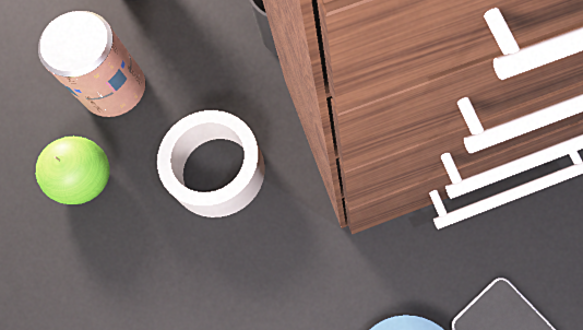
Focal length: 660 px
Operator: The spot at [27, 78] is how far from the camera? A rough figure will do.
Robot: About 31 inches.
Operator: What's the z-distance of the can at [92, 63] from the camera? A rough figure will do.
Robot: Close to 26 inches.
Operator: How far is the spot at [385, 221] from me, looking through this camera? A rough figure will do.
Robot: Roughly 27 inches from the viewpoint.
